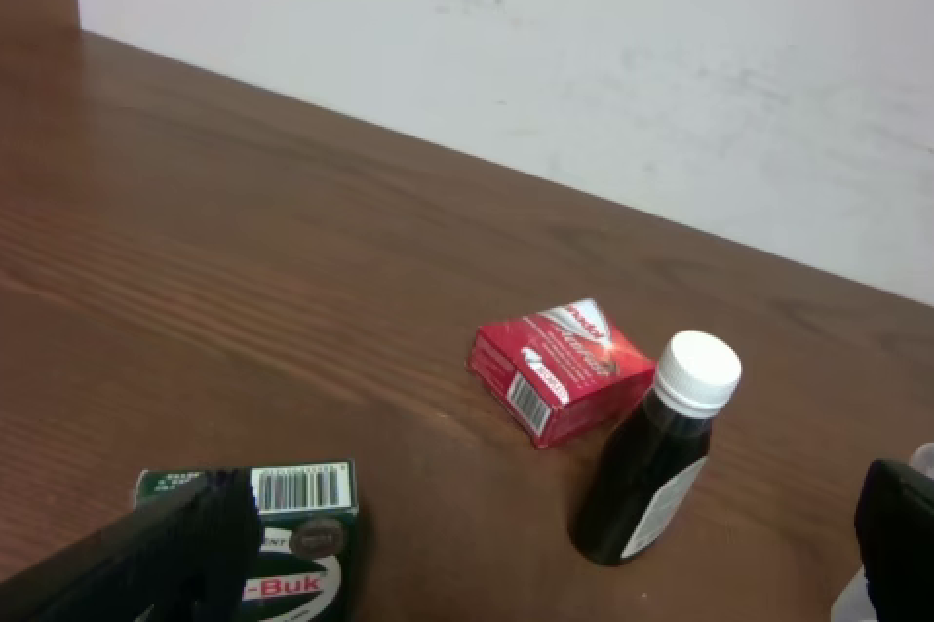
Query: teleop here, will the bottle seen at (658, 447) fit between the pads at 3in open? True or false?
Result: true
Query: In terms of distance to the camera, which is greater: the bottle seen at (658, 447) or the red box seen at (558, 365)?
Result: I think the red box.
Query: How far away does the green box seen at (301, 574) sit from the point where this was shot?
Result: Around 21.3cm.
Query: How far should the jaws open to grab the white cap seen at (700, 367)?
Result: 3.0cm wide.
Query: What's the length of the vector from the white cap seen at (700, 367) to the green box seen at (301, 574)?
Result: Around 16.0cm.
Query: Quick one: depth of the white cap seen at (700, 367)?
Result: About 24.3cm.
